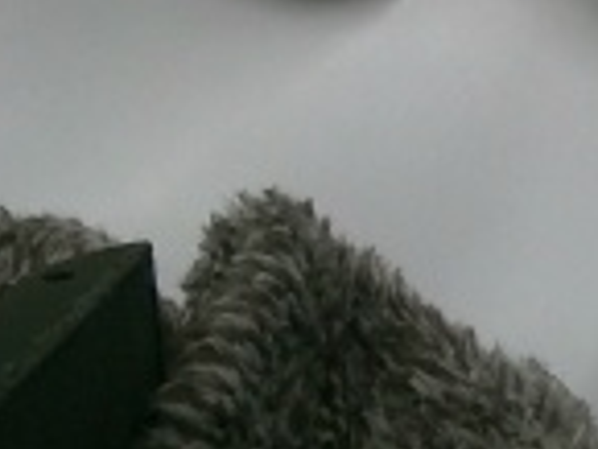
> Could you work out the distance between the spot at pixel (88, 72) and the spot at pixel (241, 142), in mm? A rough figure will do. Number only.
42
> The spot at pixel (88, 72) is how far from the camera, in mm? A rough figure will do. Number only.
224
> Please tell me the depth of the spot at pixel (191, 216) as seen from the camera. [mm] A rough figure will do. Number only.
203
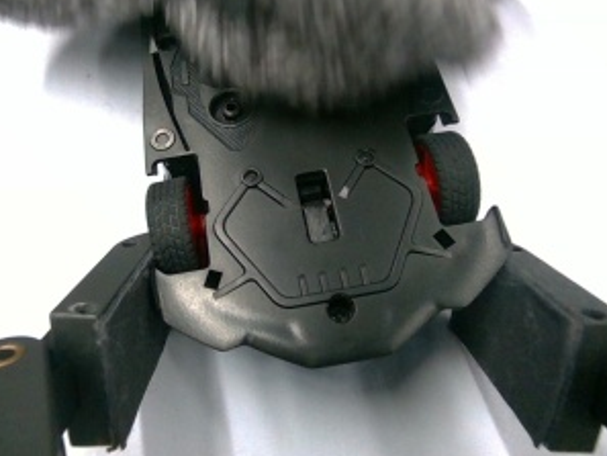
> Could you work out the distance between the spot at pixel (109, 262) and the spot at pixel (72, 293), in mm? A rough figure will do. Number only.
11
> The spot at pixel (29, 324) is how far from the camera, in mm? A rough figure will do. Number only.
105
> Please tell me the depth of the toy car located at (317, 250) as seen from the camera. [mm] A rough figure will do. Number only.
76
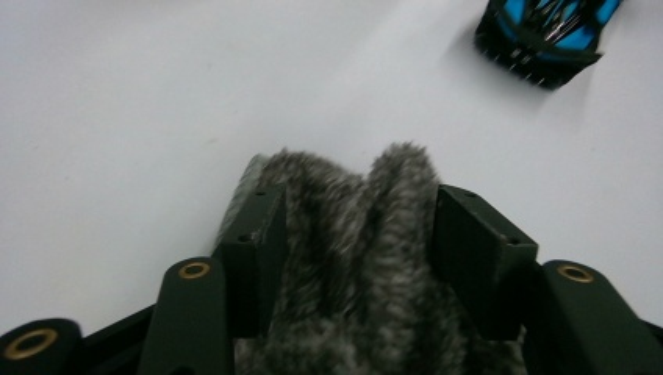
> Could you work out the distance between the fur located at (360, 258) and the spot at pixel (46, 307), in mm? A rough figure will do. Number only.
144
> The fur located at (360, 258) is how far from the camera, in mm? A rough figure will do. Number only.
105
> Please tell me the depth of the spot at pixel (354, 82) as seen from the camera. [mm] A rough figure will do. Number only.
209
